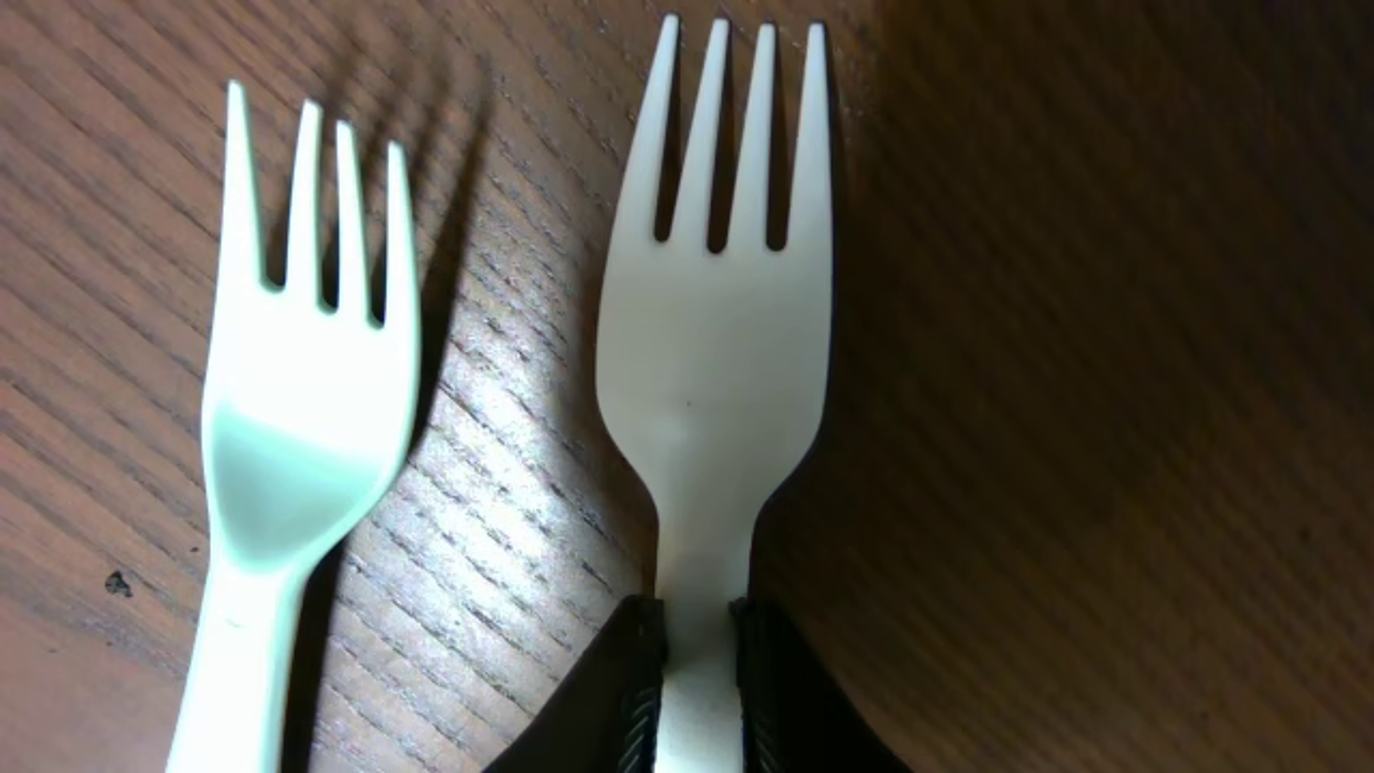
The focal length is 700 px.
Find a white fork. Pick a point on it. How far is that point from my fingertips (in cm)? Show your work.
Where the fingertips would meet: pixel (686, 634), depth ≈ 9.5 cm
White fork: pixel (713, 340), depth ≈ 8.0 cm
Forward = object depth - fingertip depth = 8.0 - 9.5 = -1.5 cm
Right of the fingertips ≈ 0.3 cm
Down from the fingertips ≈ -3.9 cm
Straight-line distance = sqrt(forward^2 + right^2 + down^2) = sqrt((-1.5)^2 + 0.3^2 + (-3.9)^2) = 4.2 cm
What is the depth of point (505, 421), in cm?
9.1
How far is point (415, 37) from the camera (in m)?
0.076
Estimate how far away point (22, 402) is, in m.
0.092
